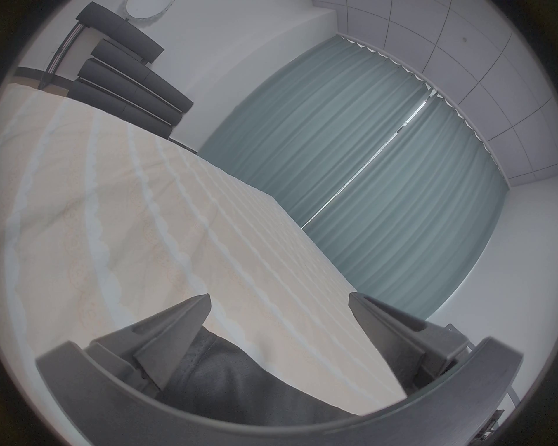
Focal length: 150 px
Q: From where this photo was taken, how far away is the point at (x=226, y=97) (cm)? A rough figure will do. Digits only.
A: 154
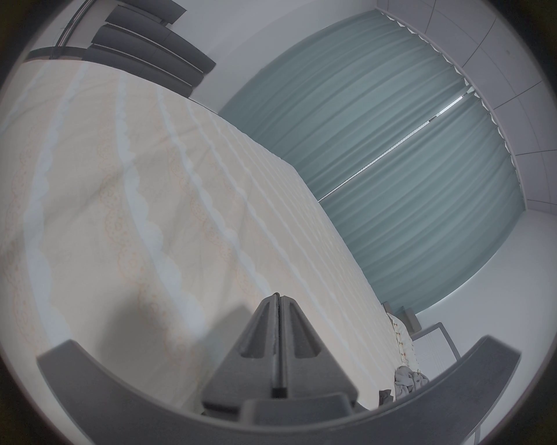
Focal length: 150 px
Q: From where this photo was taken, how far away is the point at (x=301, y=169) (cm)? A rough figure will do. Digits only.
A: 143
